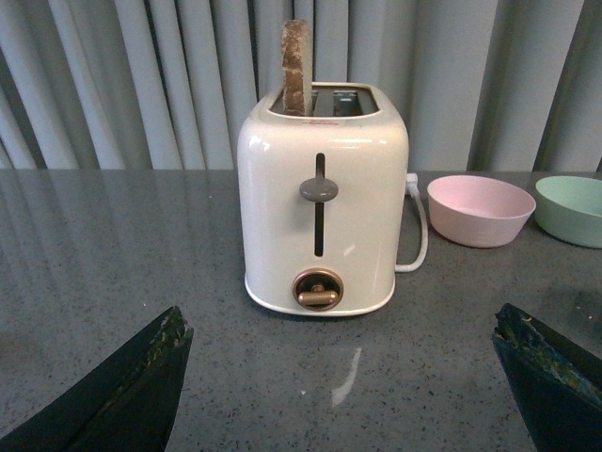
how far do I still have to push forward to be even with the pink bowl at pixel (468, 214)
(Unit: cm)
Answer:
about 26.9 centimetres
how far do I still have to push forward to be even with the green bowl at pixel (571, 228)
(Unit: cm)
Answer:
about 28.2 centimetres
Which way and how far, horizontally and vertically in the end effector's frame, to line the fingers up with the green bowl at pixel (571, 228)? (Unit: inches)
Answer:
right 11.5 inches, down 5.3 inches
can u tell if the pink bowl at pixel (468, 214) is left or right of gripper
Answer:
right
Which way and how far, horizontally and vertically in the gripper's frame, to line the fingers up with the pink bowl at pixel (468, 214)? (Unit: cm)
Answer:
right 16.7 centimetres, down 11.0 centimetres
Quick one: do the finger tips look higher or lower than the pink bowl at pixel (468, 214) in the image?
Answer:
lower
